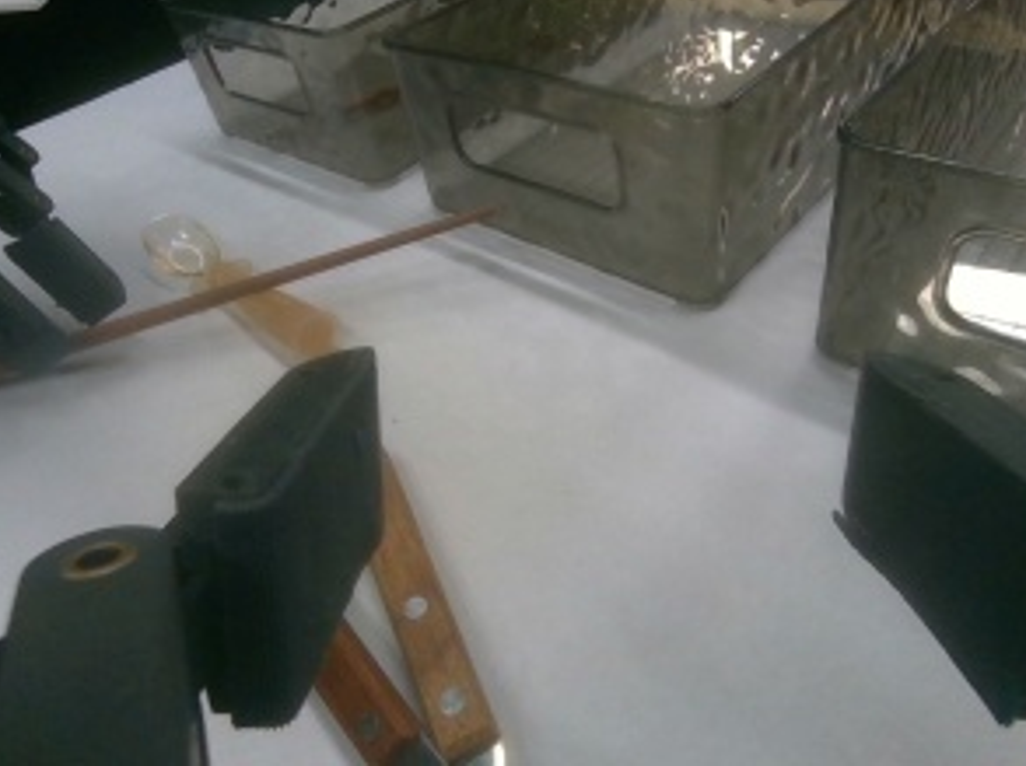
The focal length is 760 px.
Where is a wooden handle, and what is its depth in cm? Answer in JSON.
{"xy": [456, 704], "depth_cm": 16.6}
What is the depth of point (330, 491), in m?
0.079
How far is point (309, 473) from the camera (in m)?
0.073
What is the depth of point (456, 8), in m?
0.322
